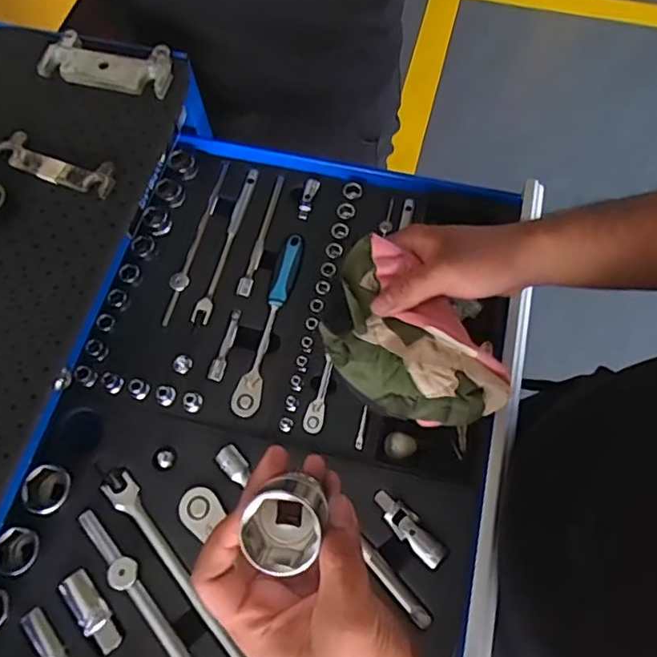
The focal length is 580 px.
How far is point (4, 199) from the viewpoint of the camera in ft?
1.701

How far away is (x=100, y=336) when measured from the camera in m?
0.556

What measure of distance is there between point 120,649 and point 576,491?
37.1 centimetres

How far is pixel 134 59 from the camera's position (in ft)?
1.873

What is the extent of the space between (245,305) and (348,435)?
6.36 inches

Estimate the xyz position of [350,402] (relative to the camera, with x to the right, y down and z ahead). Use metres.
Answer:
(0.020, 0.066, 0.527)

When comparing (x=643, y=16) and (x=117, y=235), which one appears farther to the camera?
(x=643, y=16)

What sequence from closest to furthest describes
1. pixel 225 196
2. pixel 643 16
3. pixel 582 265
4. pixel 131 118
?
1. pixel 582 265
2. pixel 131 118
3. pixel 225 196
4. pixel 643 16

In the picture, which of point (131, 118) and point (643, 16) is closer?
point (131, 118)

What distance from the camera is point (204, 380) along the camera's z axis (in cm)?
54.3

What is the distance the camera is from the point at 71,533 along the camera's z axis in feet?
1.631

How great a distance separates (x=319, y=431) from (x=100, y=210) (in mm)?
278

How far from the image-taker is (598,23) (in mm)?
1997

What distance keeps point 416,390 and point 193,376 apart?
0.676ft

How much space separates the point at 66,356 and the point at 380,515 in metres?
0.288

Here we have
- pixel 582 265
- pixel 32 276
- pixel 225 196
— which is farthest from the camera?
pixel 225 196

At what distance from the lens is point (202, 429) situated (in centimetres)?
52.6

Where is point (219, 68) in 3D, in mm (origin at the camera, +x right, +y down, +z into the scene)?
(-127, -301, 669)

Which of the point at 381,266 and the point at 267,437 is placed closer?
the point at 381,266

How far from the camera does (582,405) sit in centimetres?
45.4

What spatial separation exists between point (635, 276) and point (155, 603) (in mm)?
443

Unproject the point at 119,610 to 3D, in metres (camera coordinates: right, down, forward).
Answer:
(-0.163, 0.221, 0.473)

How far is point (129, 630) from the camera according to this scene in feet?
1.532
